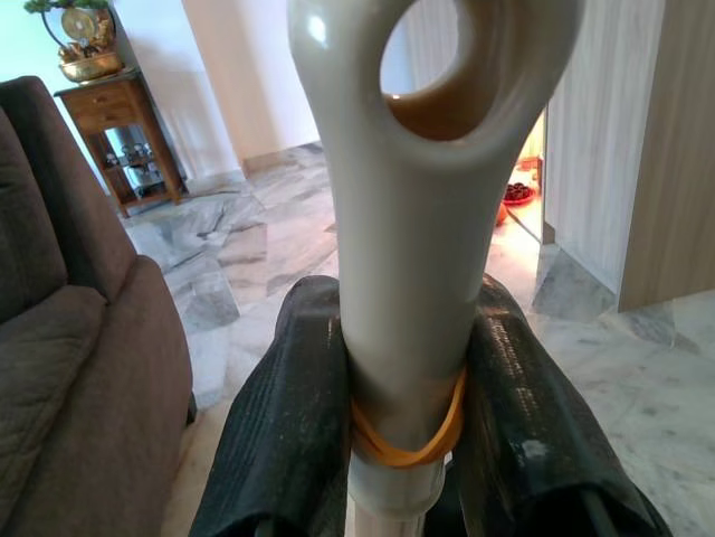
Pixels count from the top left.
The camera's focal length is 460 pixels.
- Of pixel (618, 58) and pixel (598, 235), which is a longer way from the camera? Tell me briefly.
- Pixel (598, 235) is the farther one.
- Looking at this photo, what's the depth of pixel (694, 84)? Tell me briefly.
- The depth is 88.3cm.
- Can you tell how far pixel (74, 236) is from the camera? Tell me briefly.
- It's roughly 81.6cm from the lens.
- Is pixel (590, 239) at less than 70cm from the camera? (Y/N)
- N
